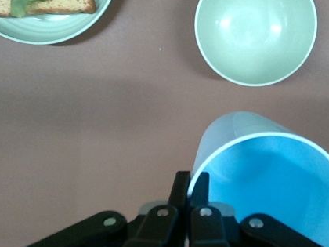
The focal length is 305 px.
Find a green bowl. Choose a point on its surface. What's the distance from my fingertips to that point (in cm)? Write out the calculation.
Where the fingertips would meet: pixel (192, 200), depth ≈ 16.4 cm
Green bowl: pixel (255, 23), depth ≈ 37.7 cm
Ahead = object depth − fingertip depth = 37.7 − 16.4 = 21.3 cm
Right of the fingertips ≈ 6.6 cm
Down from the fingertips ≈ -13.9 cm
Distance = √(ahead² + right² + down²) = √(21.3² + 6.6² + (-13.9)²) = 26.3 cm
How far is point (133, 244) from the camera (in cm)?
9.2
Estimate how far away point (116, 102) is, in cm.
39.4
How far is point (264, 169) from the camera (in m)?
0.213
